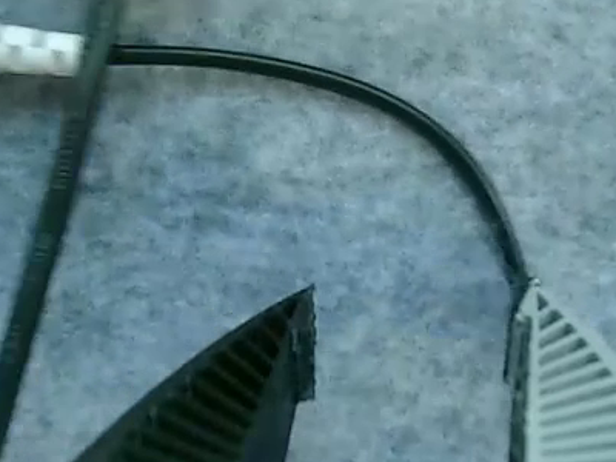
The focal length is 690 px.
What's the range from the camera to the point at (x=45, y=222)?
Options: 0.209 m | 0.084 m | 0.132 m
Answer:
0.132 m
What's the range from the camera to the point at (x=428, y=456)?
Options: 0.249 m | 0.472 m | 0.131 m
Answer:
0.131 m
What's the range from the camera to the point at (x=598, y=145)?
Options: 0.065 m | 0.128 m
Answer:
0.128 m
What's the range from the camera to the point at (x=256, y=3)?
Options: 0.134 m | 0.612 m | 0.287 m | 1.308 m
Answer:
0.134 m
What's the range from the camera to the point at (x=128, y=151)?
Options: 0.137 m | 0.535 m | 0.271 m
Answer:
0.137 m
